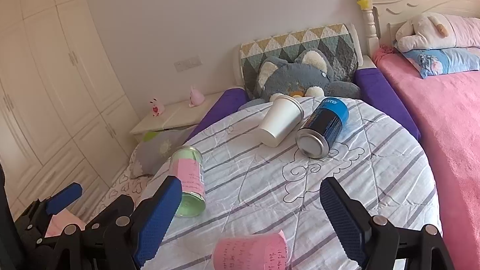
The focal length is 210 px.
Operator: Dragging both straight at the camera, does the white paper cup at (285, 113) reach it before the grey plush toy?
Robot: yes
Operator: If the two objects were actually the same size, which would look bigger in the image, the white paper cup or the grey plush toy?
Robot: the white paper cup
